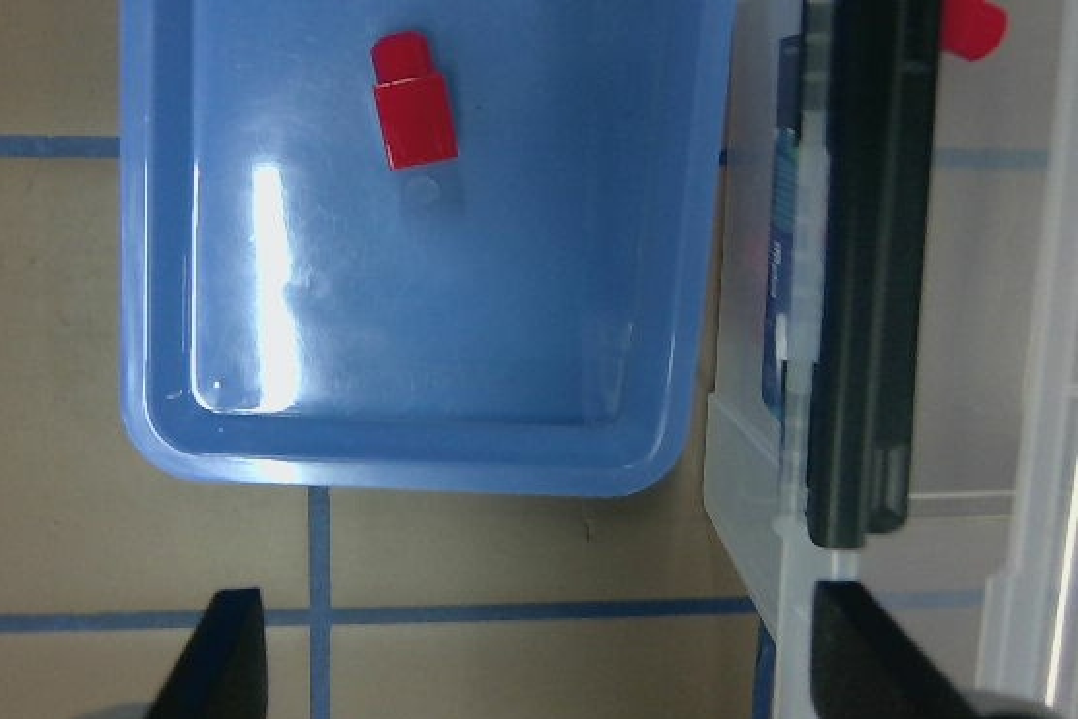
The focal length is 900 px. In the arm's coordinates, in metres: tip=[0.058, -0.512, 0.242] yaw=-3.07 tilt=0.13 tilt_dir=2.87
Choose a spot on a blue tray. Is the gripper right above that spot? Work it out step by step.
Blue tray: pixel (472, 322)
Spot straight below the gripper: (425, 322)
Gap right in the image ≈ 0.022 m
Gap up in the image ≈ -0.002 m
Image right, in the arm's axes = (cos(yaw), sin(yaw)) = (cos(-3.07), sin(-3.07)) = (-0.997, -0.072)
Image up, in the arm's axes = (-sin(yaw), cos(yaw)) = (0.072, -0.997)
Move = gap right × image right + gap up × image up = 0.022 × (-0.997, -0.072) + (-0.002) × (0.072, -0.997) = (-0.022, 0.000) m
Goal = tip + move = (0.058, -0.512) + (-0.022, 0.000) = (0.036, -0.512) m
Length of the move = √((-0.022)² + 0.000²) = 0.022 m
Lined up (within 0.02 m)? 0.022 ≥ 0.02, so no
